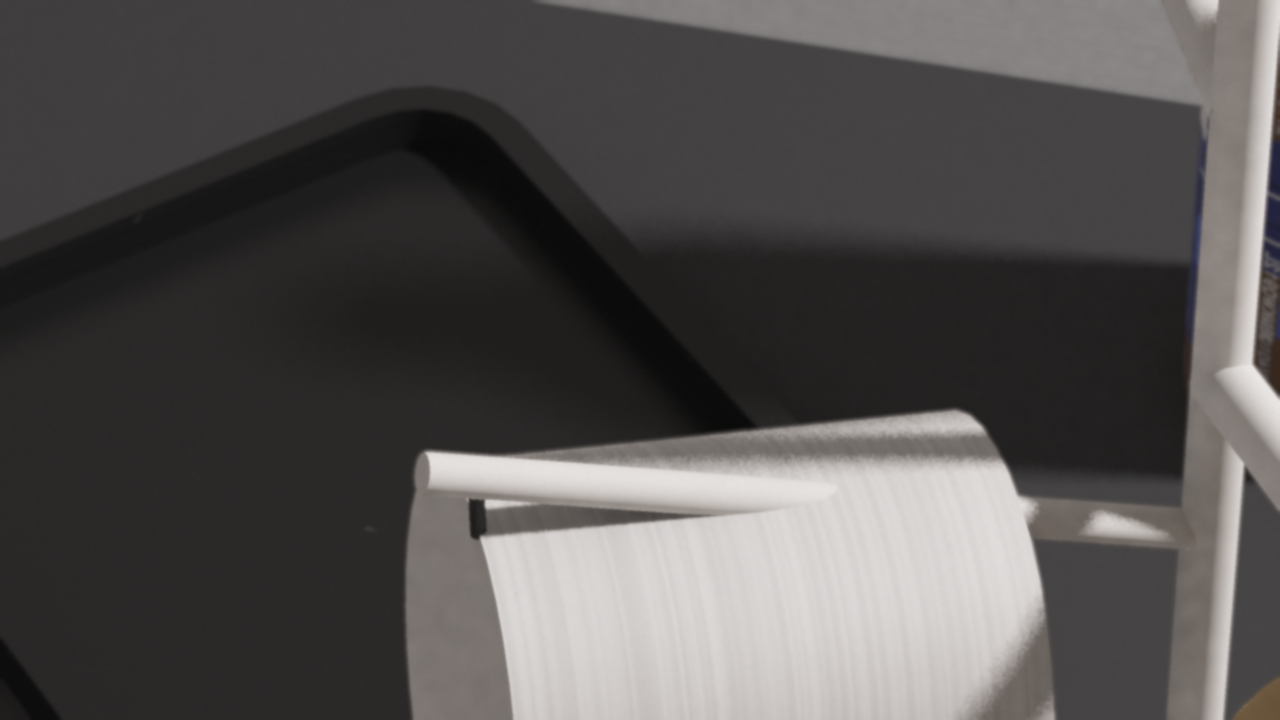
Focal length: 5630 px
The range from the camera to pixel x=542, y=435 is 1.2m.
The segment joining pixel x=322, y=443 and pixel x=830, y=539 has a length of 0.4m.
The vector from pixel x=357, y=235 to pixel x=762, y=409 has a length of 0.1m.
